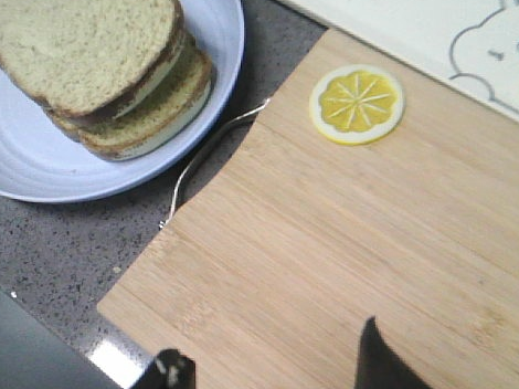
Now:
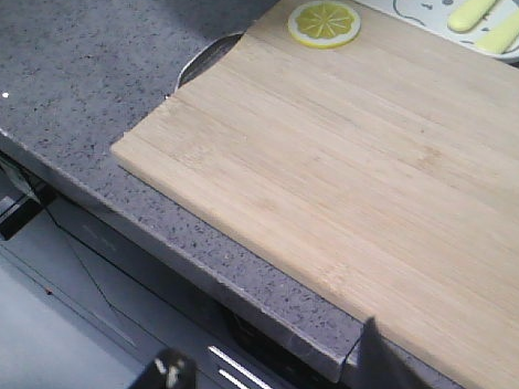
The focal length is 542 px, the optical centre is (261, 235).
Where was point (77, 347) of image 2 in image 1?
hidden
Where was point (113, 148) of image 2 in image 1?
[99, 308]
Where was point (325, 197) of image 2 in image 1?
hidden
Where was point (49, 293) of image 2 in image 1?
hidden
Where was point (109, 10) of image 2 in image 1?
hidden
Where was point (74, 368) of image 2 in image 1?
hidden
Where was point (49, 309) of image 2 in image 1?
hidden
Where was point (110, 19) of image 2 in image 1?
hidden
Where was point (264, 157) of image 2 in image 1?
[279, 321]
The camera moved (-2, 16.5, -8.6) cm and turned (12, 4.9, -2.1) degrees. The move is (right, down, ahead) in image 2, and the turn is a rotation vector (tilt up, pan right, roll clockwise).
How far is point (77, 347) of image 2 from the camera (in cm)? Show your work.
Same point in image 1: hidden, so can't triangulate
Depth ≈ 120.6 cm
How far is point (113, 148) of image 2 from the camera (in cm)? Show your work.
Same point in image 1: (99, 308)
Lens distortion: small
With the camera's turn undone = (99, 308) rotated by (-12, -4.9, 2.1) degrees = (32, 426)
Disparity in y = 426 − 148 = 278 px
Pixels from centre = 426 − 235 = 191 px
Depth = (focal length × move down − pixels from centre × move ahead) ÷ disparity = (542 × 16.5 − 191 × (-8.6)) ÷ 278 = (8943 − (-1642.6)) ÷ 278 = 10585.6 ÷ 278 = 38.1 cm
